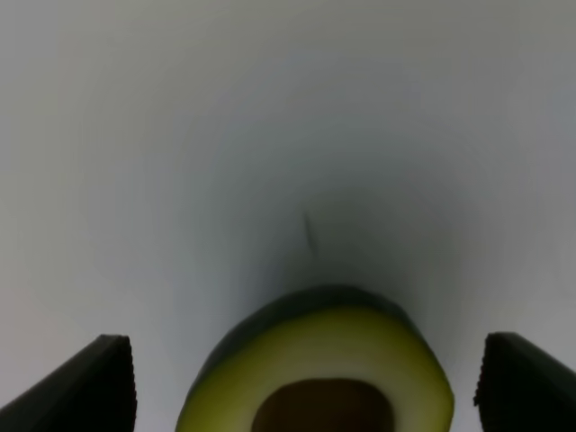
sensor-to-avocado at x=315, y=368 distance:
12.2 cm
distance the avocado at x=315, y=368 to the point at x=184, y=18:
9.8 cm
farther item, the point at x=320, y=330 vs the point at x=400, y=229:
The point at x=400, y=229
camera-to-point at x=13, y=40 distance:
15.8 cm
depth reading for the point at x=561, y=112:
14.4 cm
